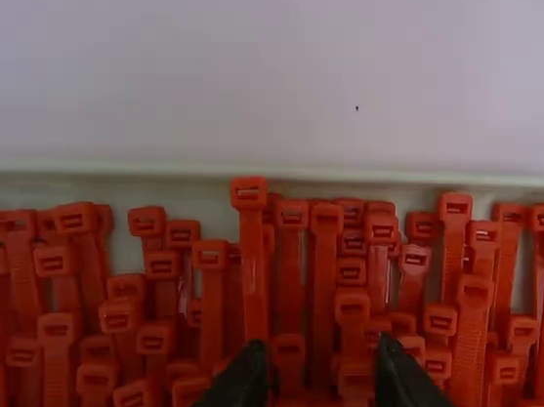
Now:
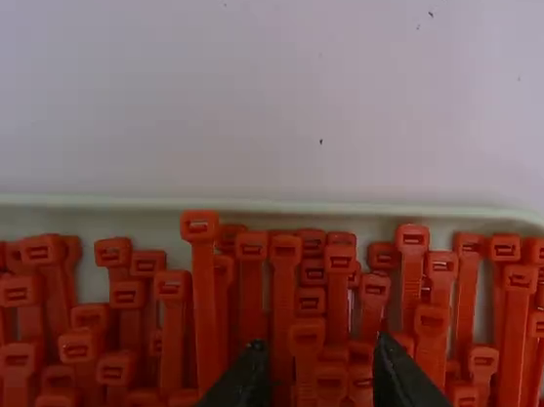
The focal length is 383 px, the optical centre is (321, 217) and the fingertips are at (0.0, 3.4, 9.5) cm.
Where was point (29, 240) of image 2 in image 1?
[62, 208]
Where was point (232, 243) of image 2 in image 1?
[271, 212]
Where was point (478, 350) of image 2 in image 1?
[517, 321]
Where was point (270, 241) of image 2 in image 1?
[310, 210]
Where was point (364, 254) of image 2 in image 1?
[403, 223]
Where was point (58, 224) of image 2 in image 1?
[89, 193]
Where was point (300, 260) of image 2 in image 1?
[342, 229]
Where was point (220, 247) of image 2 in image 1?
[261, 216]
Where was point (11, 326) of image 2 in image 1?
[46, 296]
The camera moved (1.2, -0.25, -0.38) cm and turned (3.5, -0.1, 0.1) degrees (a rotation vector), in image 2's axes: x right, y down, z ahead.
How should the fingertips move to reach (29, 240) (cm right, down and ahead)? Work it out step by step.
Match in image 1: (62, 208)
Lens distortion: small
Without the rotation = (62, 208) rotated by (-3.5, 0.1, -0.1) degrees = (63, 232)
Parallax in x = 63 - 29 = 34 px
Pixels from centre = 63 - 321 = -258 px
Depth = (focal length * move right - pixels from centre * move ahead) / parallax = (383 * 1.2 - (-258) * (-0.38)) / 34 = (459.6 - 98.04) / 34 = 361.56 / 34 = 10.6 cm
Right of the camera = (x - centre x) * depth / focal length = (29 - 321) * 10.6 / 383 = -8.1 cm
Down from the camera = (y - centre y) * depth / focal length = (240 - 217) * 10.6 / 383 = 0.6 cm
Offset = (right, down, depth) - fingertips = (-8.1, 0.6, 10.6) - (0.0, 3.4, 9.5) = (-8.1, -2.8, 1.1) cm
Is that point where the fingertips would close? no
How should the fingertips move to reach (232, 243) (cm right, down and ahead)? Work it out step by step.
Match in image 1: (271, 212)
Lens distortion: small
Without the rotation = (271, 212) rotated by (-3.5, 0.1, -0.1) degrees = (272, 235)
Parallax in x = 272 - 232 = 40 px
Pixels from centre = 272 - 321 = -49 px
Depth = (focal length * move right - pixels from centre * move ahead) / parallax = (383 * 1.2 - (-49) * (-0.38)) / 40 = (459.6 - 18.62) / 40 = 440.98 / 40 = 11.0 cm
Right of the camera = (x - centre x) * depth / focal length = (232 - 321) * 11.0 / 383 = -2.6 cm
Down from the camera = (y - centre y) * depth / focal length = (243 - 217) * 11.0 / 383 = 0.7 cm
Offset = (right, down, depth) - fingertips = (-2.6, 0.7, 11.0) - (0.0, 3.4, 9.5) = (-2.6, -2.7, 1.5) cm
Is that point where the fingertips would close? no
